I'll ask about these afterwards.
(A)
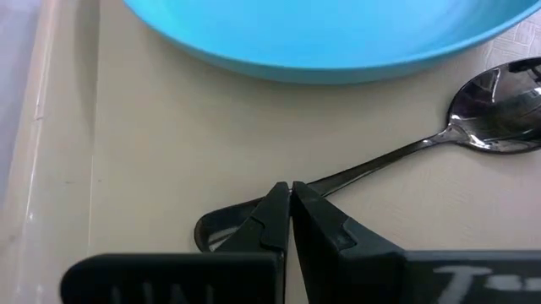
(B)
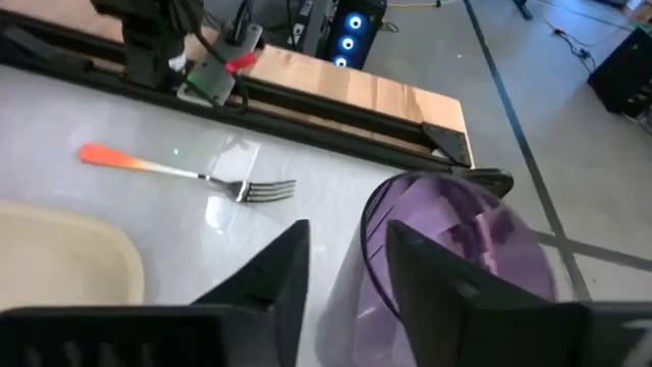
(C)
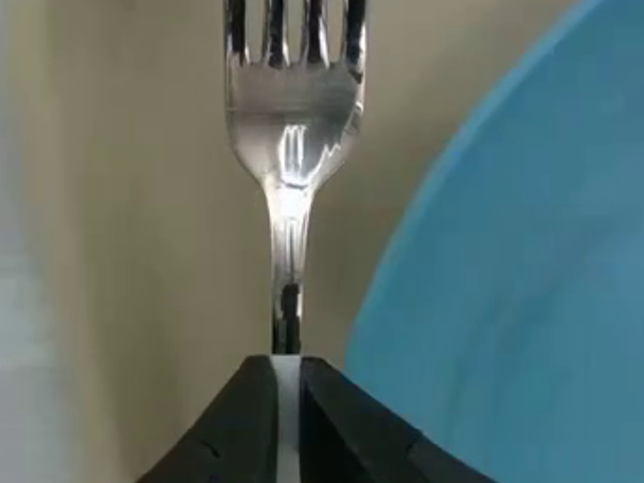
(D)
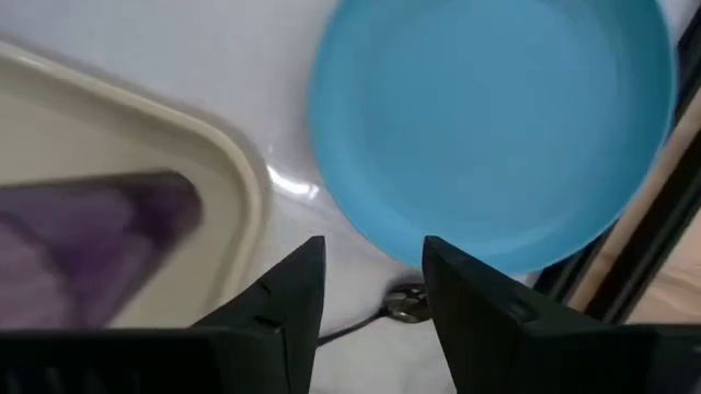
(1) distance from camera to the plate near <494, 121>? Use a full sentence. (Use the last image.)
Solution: Measured from the camera, the plate near <494, 121> is 27.9 centimeters away.
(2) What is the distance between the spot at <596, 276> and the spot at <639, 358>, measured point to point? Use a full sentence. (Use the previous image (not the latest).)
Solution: The 3D distance between the spot at <596, 276> and the spot at <639, 358> comes to 2.7 centimeters.
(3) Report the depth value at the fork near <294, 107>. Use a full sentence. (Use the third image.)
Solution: The camera is separated from the fork near <294, 107> by 11.4 centimeters.
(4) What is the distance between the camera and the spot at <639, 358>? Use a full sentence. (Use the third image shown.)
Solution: The spot at <639, 358> is at a depth of 17.5 centimeters.
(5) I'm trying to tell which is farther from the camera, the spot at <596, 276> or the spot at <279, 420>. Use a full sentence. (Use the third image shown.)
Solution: Looking at the spot at <596, 276> and the spot at <279, 420>, the one further back is the spot at <596, 276>.
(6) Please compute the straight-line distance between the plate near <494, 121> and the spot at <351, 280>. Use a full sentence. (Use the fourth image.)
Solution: A straight line from the plate near <494, 121> to the spot at <351, 280> would be 17.3 centimeters long.
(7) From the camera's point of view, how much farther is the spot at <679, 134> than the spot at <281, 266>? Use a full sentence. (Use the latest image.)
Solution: Along the optical axis, the spot at <679, 134> lies beyond the spot at <281, 266> by 19.9 centimeters.
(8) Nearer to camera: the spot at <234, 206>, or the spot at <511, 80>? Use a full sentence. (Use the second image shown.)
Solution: Weighing the spot at <234, 206> against the spot at <511, 80> for camera distance, the nearer is the spot at <234, 206>.
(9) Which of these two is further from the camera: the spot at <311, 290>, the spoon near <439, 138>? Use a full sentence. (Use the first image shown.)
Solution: Of the two, the spot at <311, 290> and the spoon near <439, 138>, the farther is the spoon near <439, 138>.
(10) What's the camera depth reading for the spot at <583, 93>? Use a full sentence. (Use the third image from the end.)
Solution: The spot at <583, 93> lies at roughly 293.1 centimeters from the camera.
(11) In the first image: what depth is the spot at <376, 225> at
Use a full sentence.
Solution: The picture puts the spot at <376, 225> at a depth of 11.7 centimeters.
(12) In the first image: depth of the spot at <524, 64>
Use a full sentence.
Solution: The spot at <524, 64> lies at roughly 13.3 centimeters from the camera.
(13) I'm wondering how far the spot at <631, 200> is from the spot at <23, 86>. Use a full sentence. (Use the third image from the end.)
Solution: The direct distance between the spot at <23, 86> and the spot at <631, 200> works out to 283.5 centimeters.
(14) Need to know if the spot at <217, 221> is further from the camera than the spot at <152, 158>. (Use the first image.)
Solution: Nope
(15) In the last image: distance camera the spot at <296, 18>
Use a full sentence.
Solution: The camera sees the spot at <296, 18> at a depth of 26.6 centimeters.
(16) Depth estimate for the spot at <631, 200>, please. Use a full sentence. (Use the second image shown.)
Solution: The spot at <631, 200> appears at a camera distance of 206.4 centimeters.
